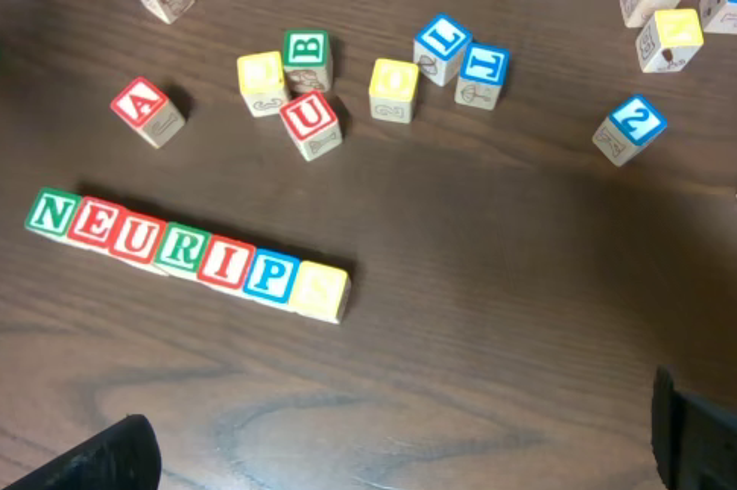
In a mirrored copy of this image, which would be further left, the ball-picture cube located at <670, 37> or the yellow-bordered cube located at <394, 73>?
the ball-picture cube
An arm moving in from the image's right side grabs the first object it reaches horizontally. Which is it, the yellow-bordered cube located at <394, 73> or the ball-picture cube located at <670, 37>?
the ball-picture cube
